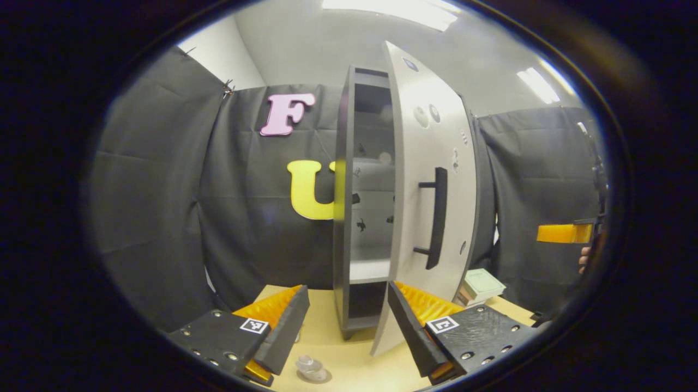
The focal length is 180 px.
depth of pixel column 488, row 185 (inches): 39.8
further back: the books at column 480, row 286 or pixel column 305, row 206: pixel column 305, row 206
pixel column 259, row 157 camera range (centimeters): 81.2
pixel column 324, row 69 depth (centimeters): 157.8
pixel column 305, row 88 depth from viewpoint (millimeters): 898
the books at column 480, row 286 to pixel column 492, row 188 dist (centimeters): 100.3
